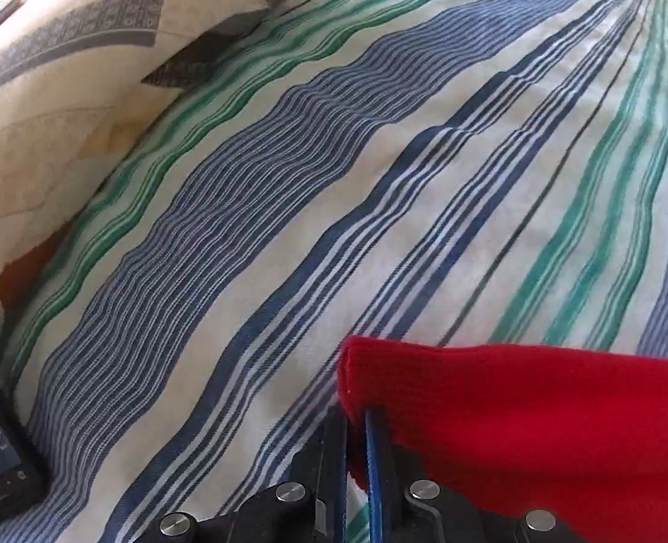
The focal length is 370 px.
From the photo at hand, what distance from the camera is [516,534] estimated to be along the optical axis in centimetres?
5.3

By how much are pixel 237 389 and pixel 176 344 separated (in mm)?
30

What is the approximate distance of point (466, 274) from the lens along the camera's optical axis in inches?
5.22

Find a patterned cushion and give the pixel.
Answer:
(73, 66)

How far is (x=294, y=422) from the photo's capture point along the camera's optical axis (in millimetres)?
117

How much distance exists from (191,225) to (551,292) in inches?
5.81

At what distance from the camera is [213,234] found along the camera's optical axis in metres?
0.144

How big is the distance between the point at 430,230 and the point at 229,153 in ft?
0.308

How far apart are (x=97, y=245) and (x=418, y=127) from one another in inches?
6.17

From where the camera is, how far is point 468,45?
19.4 cm

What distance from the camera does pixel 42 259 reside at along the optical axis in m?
0.146

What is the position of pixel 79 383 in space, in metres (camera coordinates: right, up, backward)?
(-0.107, -0.042, -0.124)

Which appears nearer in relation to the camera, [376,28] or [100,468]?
[100,468]

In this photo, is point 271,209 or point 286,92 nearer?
point 271,209

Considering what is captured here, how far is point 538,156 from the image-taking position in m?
0.157

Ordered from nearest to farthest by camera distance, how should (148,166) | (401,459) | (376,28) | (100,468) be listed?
(401,459)
(100,468)
(148,166)
(376,28)

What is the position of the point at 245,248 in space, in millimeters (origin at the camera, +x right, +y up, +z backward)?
(-34, 9, -140)

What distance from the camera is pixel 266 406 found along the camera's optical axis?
119 millimetres
